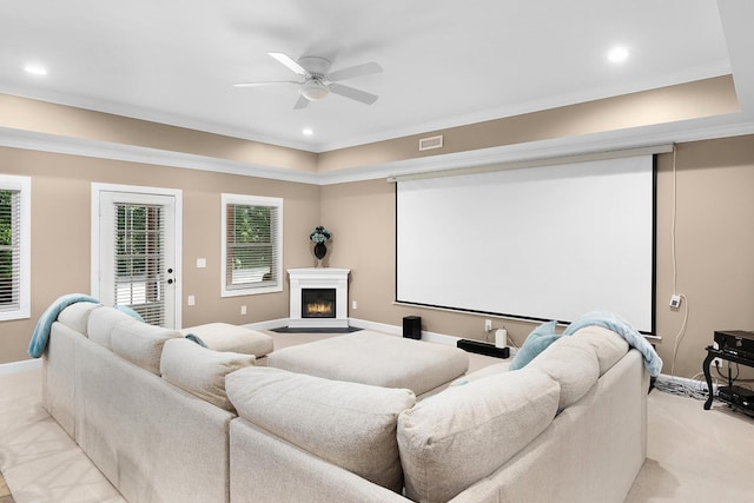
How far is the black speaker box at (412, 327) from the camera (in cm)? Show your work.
Opposite edges: (412, 315), (412, 339)
True size ≈ 33.7 cm
Size in the image = 339 − 315 = 24 px
Focal length ≈ 420 px
Distance from the camera = focal length × true size ÷ size in the image = 420 × 33.7 ÷ 24 = 589.8 cm
